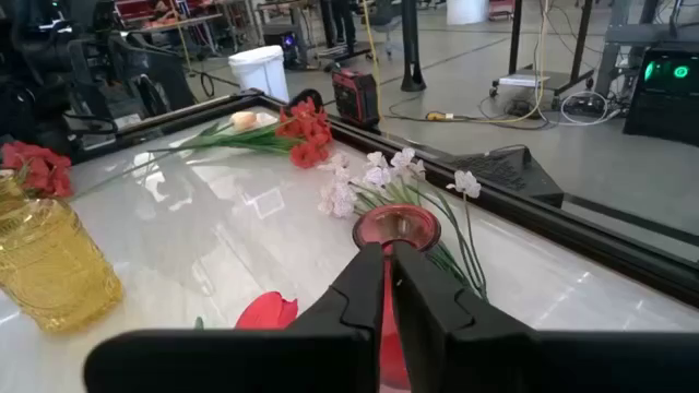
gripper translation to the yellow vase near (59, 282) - left 232 millimetres, then down 96 millimetres, then forward 127 millimetres
